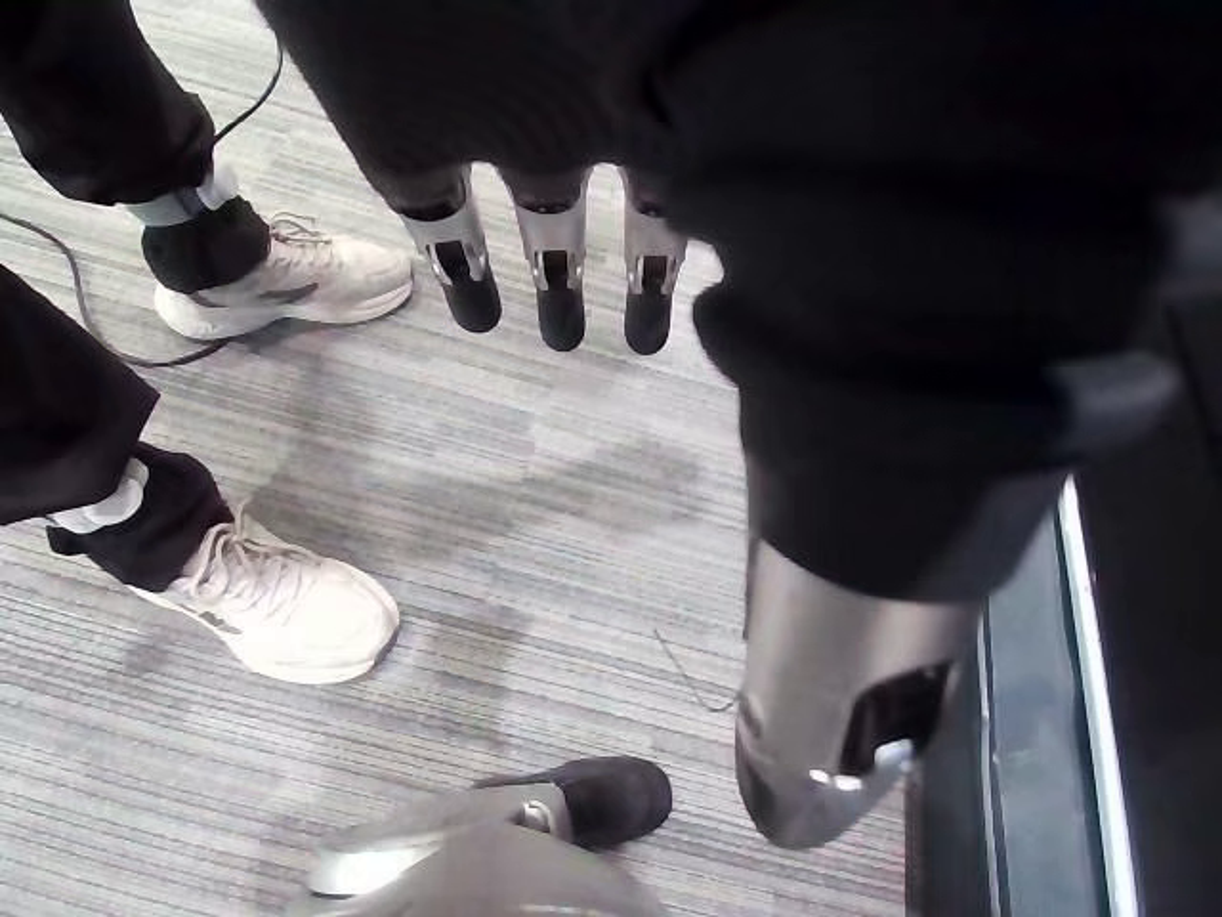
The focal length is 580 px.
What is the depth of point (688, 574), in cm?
62.4
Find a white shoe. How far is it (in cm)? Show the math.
Pixel: (325, 277)
Edges: (275, 219), (287, 315)
Size in pixels = √((287 − 275)² + (315 − 219)²) = 97 px
Actual size ≈ 10.6 cm
Depth = focal length × actual size / size in pixels = 580 × 10.6 / 97 = 63.4 cm
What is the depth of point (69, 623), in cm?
50.2
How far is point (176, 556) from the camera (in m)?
0.449
